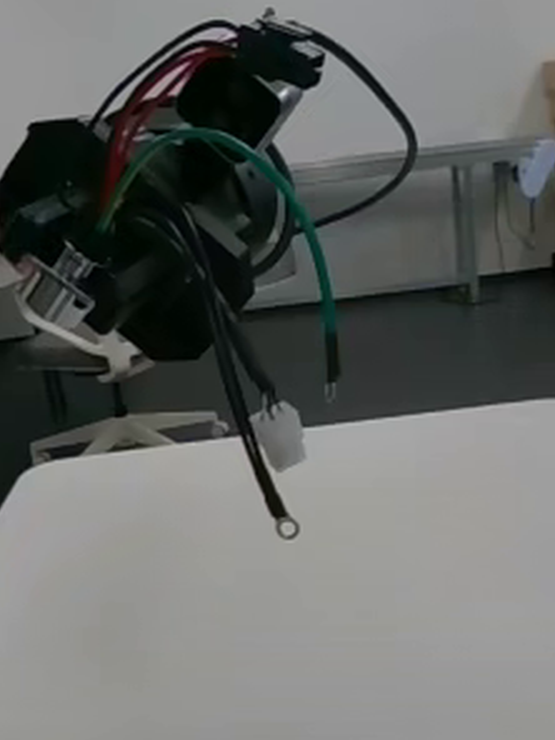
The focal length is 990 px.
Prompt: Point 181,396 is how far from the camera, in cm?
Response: about 394.6 centimetres

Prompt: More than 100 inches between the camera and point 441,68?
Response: yes

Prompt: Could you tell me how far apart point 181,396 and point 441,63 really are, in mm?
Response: about 2271 millimetres

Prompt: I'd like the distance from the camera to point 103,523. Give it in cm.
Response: about 106.2 centimetres

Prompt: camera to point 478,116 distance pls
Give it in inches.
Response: about 198.2 inches

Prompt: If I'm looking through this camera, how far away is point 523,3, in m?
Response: about 4.929 metres

